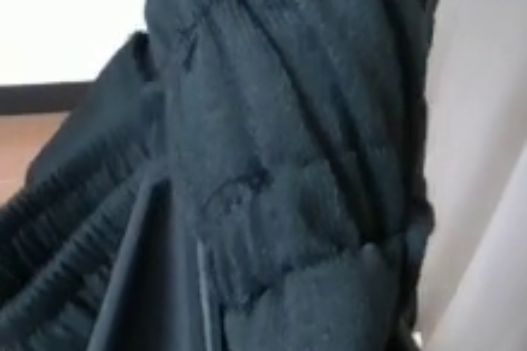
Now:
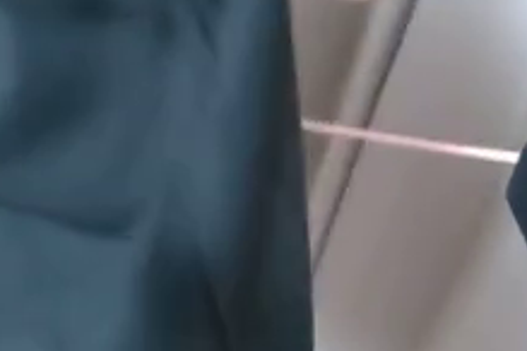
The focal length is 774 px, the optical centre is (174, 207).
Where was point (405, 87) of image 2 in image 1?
out of view
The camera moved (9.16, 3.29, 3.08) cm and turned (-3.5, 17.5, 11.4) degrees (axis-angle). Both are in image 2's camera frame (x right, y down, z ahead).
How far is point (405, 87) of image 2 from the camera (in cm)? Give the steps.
Same point in image 1: out of view, so can't triangulate
Depth: about 82.7 cm
